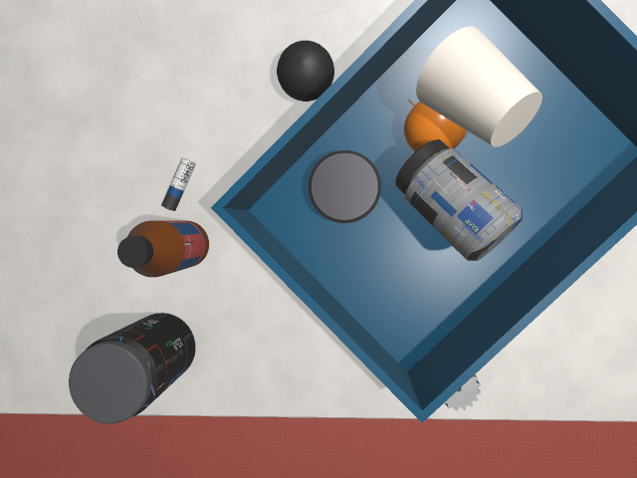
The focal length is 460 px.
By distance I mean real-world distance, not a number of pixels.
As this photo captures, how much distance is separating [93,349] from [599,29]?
1.909ft

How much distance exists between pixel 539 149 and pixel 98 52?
0.559 meters

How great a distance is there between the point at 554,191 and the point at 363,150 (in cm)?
23.4

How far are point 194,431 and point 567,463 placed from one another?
41.87 inches

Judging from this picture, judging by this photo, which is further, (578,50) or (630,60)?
(578,50)

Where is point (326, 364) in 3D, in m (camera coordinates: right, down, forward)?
(0.011, 0.159, 0.586)

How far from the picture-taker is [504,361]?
57.2 cm

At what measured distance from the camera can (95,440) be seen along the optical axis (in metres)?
1.384

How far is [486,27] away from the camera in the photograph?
0.554m

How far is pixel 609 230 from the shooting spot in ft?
1.485

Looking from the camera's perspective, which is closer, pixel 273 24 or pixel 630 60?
pixel 630 60

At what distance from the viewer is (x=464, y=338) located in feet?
1.712

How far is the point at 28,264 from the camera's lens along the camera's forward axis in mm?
605

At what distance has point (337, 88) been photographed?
0.452m

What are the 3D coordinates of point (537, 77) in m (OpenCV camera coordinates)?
(0.261, -0.192, 0.552)

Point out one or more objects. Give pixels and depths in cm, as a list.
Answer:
- ball (305, 71): 50.8 cm
- can (344, 186): 53.7 cm
- bottle (163, 247): 46.9 cm
- jar (458, 199): 44.2 cm

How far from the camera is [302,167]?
0.574 meters

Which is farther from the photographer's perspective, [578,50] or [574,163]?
[574,163]
